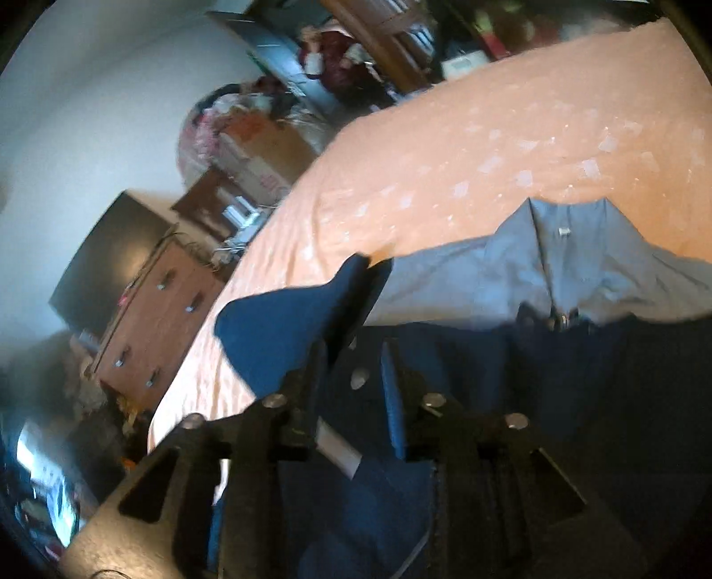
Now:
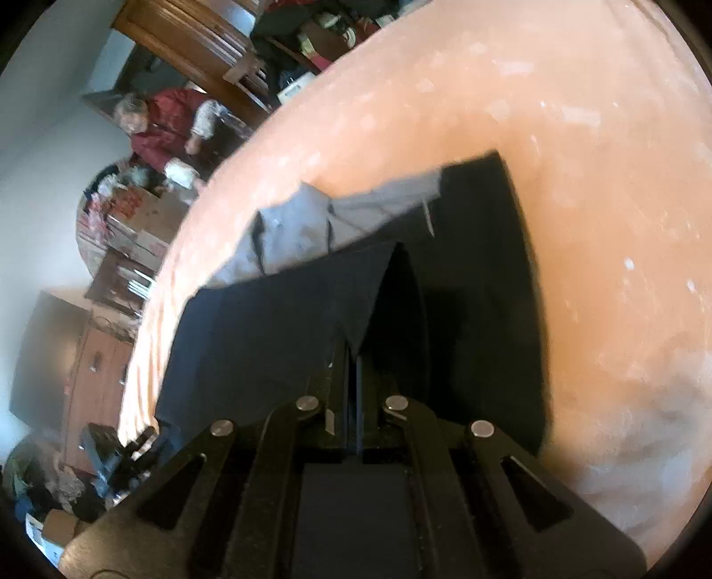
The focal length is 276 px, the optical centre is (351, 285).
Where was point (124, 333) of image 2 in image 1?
[205, 256]
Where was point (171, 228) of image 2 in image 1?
[291, 164]
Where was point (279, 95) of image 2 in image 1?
[444, 63]
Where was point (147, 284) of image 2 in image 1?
[246, 213]
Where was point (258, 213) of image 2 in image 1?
[523, 203]
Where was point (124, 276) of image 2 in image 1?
[221, 198]
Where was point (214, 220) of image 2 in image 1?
[398, 174]
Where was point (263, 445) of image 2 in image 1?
on the gripper
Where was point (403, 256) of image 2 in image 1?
out of view
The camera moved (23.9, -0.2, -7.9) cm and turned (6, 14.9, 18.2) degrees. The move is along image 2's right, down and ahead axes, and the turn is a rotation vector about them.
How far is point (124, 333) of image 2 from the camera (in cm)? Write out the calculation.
Same point in image 1: (205, 256)
Lens distortion: too large to triangulate
Depth by eye ≈ 126.3 cm
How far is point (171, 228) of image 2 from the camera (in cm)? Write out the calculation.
Same point in image 1: (291, 164)
Lens distortion: too large to triangulate
Depth by eye ≈ 159.6 cm
